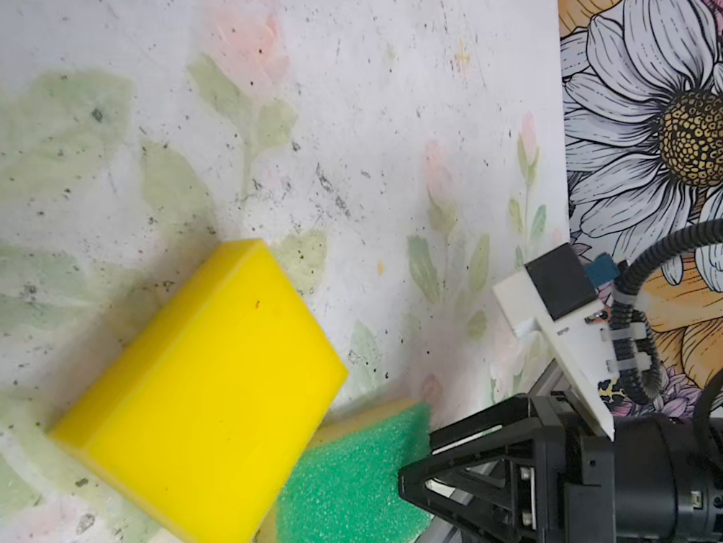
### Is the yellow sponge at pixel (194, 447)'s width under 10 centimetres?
Yes

